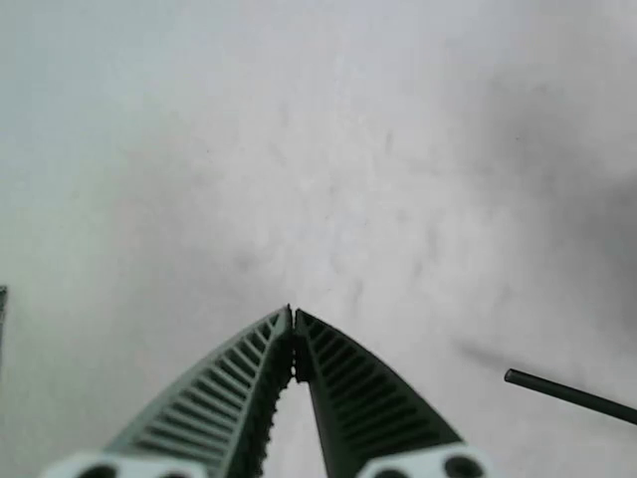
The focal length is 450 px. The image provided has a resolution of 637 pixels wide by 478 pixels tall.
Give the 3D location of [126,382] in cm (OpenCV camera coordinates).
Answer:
(-7.0, 5.8, 17.7)

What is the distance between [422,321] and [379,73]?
0.101 m

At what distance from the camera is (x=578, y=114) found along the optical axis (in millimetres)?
170

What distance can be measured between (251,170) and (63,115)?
0.310 ft

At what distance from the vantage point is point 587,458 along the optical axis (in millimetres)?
148

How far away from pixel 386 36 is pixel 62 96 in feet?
0.487

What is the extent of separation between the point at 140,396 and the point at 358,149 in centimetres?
12.8

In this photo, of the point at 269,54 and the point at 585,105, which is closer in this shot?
the point at 585,105

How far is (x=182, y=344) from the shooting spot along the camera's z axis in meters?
0.177

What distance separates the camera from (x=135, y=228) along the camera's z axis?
7.49 inches

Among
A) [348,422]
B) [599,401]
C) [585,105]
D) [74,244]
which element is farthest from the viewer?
[74,244]

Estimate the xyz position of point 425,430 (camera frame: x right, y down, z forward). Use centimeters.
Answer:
(2.2, 3.7, 8.4)

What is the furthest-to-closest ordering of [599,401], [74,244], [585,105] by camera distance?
[74,244] > [585,105] > [599,401]

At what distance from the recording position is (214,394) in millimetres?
94

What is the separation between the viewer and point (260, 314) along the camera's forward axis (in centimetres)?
17.4

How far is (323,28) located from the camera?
0.194m

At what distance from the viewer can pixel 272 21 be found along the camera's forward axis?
0.199m

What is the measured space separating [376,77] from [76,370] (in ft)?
0.556

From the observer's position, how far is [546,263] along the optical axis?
0.532ft

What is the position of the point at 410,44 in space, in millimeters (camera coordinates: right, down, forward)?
(42, -78, 187)

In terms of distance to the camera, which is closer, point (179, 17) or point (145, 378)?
point (145, 378)
